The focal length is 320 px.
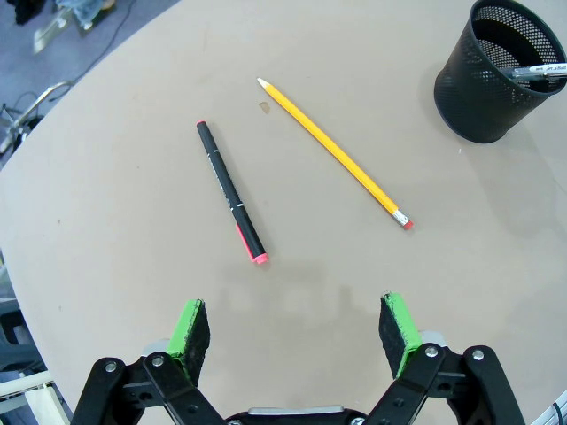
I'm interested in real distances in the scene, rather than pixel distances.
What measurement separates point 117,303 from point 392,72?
331 millimetres

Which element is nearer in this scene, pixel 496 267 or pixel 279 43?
pixel 496 267

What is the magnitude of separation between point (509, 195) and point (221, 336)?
27.5 centimetres

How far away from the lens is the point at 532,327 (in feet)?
0.693

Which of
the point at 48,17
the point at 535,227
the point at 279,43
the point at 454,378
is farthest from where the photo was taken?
the point at 48,17

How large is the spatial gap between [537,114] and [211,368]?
15.20 inches

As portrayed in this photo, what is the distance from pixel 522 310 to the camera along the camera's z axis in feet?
0.706

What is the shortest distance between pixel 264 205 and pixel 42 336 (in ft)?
0.994

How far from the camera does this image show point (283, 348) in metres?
0.243

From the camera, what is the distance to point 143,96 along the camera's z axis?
0.289 metres

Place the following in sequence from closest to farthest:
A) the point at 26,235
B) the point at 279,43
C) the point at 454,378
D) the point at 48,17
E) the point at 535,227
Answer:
the point at 454,378
the point at 535,227
the point at 279,43
the point at 26,235
the point at 48,17

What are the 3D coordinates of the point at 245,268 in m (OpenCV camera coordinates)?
(-0.030, 0.042, 0.255)

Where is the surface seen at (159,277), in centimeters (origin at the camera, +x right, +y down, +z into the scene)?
(-10.8, 5.4, 26.5)

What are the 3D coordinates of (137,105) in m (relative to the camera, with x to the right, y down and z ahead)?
(-0.147, -0.112, 0.289)

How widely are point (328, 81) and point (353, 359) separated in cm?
23.5

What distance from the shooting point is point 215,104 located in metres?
0.276

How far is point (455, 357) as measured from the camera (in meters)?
0.094

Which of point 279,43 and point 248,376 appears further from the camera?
point 279,43

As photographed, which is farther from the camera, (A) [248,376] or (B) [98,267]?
(B) [98,267]

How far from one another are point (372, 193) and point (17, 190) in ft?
1.359

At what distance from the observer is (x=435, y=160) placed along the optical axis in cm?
24.2

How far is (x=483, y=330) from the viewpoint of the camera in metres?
0.220

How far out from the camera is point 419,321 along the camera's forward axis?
230mm
